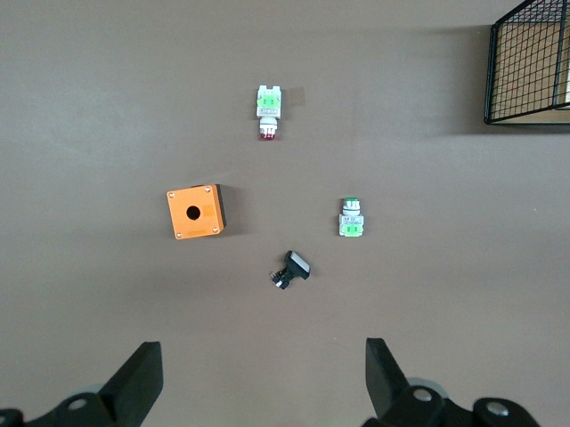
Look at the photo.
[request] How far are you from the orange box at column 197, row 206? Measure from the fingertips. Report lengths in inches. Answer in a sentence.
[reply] The orange box is located 16 inches from the end effector's fingertips.
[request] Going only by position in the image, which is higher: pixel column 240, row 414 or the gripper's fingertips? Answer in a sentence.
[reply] In the image, the gripper's fingertips appear higher than pixel column 240, row 414.
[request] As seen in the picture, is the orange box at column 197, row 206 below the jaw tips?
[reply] No.
